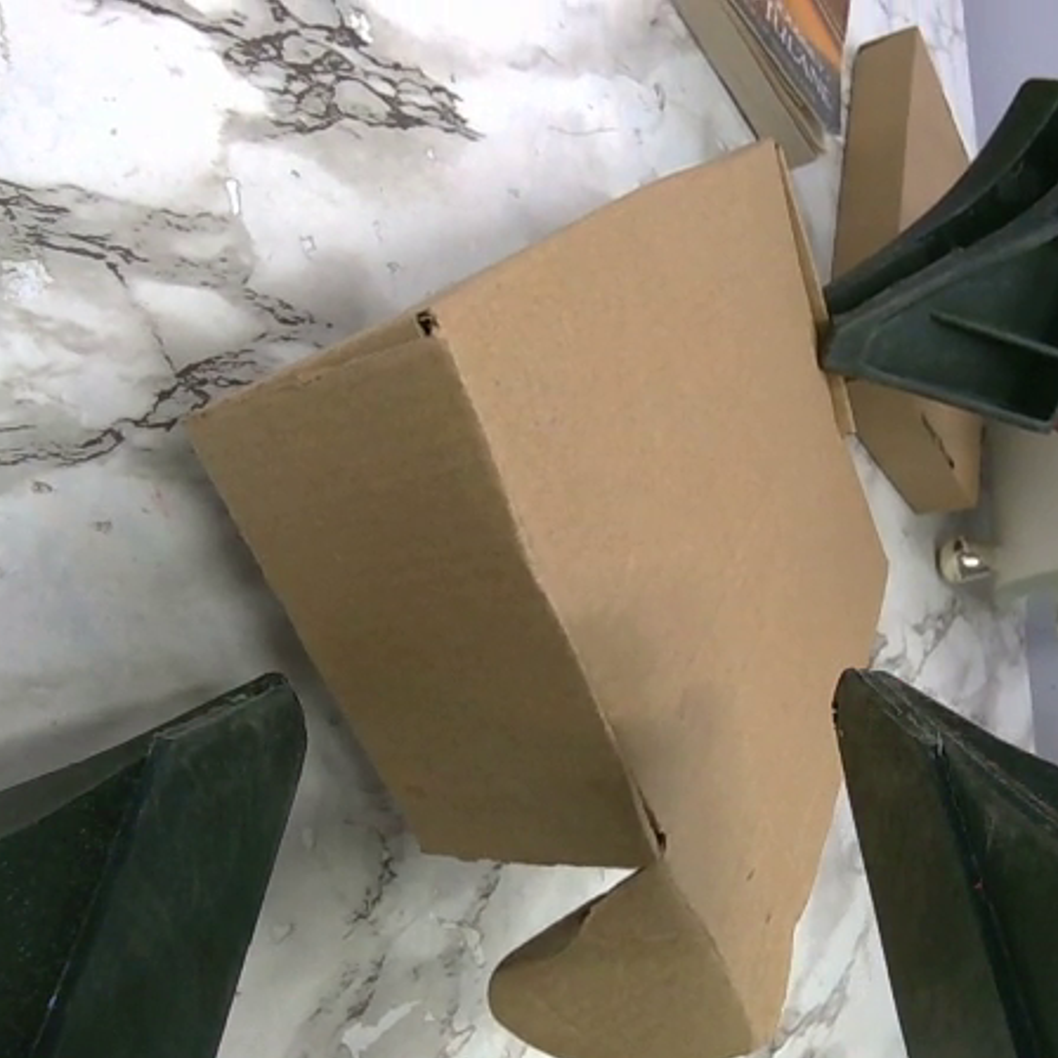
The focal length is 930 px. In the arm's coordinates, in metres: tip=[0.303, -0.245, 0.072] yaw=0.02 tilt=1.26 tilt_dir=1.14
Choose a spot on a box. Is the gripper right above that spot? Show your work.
Box: at (553, 523)
Where the gripper would land: (568, 691)
Gap right in the image ≈ -0.017 m
Gap up in the image ≈ 0.022 m
Image right, in the arm's axes = (cos(yaw), sin(yaw)) = (cos(0.02), sin(0.02)) = (1.000, 0.020)
Image up, in the arm's axes = (-sin(yaw), cos(yaw)) = (-0.020, 1.000)
Move = gap right × image right + gap up × image up = -0.017 × (1.000, 0.020) + 0.022 × (-0.020, 1.000) = (-0.017, 0.022) m
Goal = tip + move = (0.303, -0.245) + (-0.017, 0.022) = (0.286, -0.223) m
Distance to move = √((-0.017)² + 0.022²) = 0.028 m
Lined up (within 0.02 m)? 0.028 ≥ 0.02, so no
